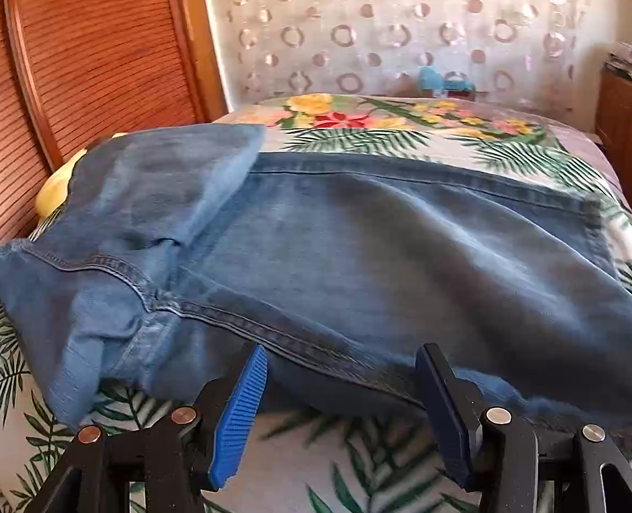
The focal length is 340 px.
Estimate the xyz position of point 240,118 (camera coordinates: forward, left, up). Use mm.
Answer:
(1225, 292, 526)

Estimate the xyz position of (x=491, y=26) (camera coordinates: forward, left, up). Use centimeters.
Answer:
(144.8, -96.6, 133.1)

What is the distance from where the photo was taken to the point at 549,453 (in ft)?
0.188

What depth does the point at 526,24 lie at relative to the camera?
1334 millimetres

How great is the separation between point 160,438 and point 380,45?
2202 mm

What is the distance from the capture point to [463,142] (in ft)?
1.056

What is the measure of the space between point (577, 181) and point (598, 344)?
213mm

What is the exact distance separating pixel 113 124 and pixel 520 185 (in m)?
1.167

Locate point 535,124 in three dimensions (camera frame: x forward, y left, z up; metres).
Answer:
(1.072, -0.839, 0.527)

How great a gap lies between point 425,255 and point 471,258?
0.028 m

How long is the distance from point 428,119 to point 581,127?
133.5 cm

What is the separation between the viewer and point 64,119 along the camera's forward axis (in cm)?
75.6

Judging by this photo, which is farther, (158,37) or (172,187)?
(158,37)

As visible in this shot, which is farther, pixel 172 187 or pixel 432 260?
pixel 172 187

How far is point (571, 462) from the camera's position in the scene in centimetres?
5.3

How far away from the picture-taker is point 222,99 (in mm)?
2191

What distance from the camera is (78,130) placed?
0.819 metres

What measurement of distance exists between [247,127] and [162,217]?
140 millimetres

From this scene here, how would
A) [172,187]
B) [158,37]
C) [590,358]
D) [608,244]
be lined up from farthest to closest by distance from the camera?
[158,37], [172,187], [608,244], [590,358]

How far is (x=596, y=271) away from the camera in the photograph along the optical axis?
15.1 centimetres

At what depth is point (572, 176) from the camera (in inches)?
10.37

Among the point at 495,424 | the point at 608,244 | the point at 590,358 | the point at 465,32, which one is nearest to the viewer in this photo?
the point at 495,424

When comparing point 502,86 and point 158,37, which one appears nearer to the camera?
point 158,37
